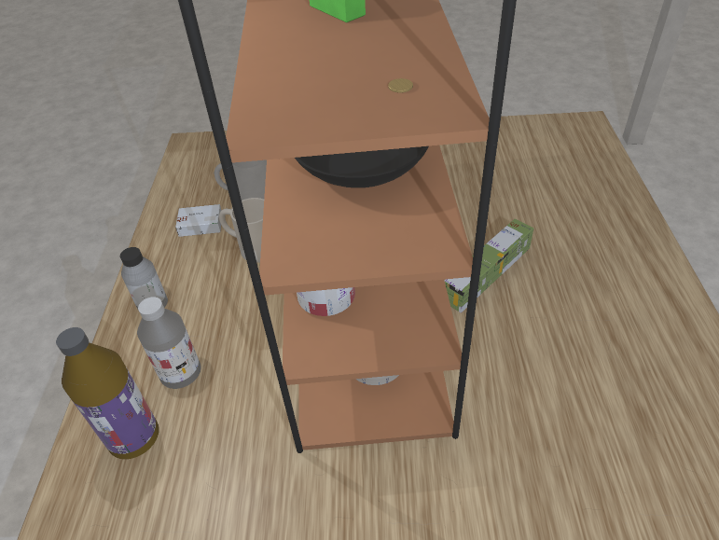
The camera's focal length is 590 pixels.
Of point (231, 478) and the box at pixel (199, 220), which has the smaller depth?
Point (231, 478) is closest.
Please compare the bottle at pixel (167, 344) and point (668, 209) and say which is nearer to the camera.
the bottle at pixel (167, 344)
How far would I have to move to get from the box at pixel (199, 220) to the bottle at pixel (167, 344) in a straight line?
Best guess: 35.0cm.
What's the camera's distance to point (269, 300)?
I'd say 96.0cm.
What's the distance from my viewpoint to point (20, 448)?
Estimated at 158.2cm.
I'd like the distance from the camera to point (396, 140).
44.9cm from the camera.
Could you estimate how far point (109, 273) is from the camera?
I'd say 203.6cm.
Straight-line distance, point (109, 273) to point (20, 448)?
Approximately 65.0cm.
